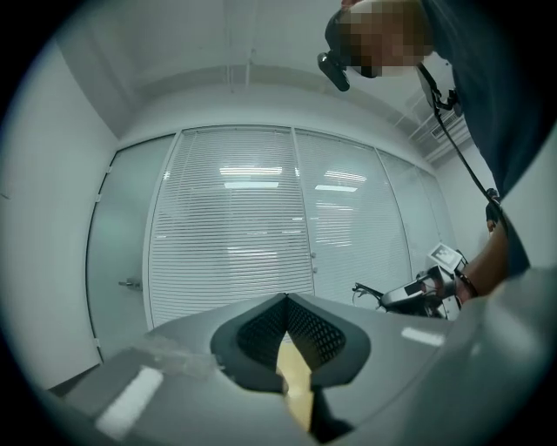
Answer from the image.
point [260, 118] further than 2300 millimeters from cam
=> no
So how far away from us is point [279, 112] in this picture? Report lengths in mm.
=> It's 1246 millimeters away.
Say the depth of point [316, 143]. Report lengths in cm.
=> Depth: 122.9 centimeters.
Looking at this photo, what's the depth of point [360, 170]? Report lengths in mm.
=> I'd estimate 1238 millimeters.
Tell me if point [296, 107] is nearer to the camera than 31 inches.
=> no
